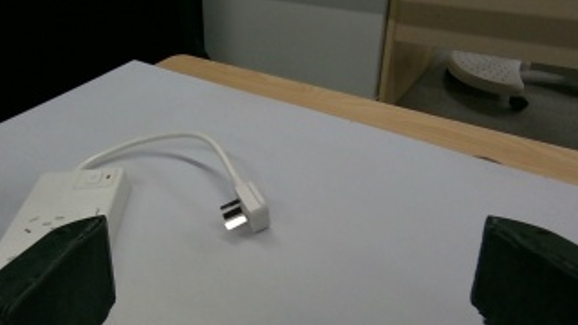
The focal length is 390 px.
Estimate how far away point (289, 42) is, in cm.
155.8
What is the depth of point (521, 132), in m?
1.419
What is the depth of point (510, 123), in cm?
146.4
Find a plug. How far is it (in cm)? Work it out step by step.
Position in the image: (246, 210)
Endpoints: (244, 183), (244, 222)
Apparent span = 222 − 183 = 39 px
True span ≈ 3.3 cm
Depth = focal length × true span ÷ apparent span = 390 × 3.3 ÷ 39 = 33.0 cm
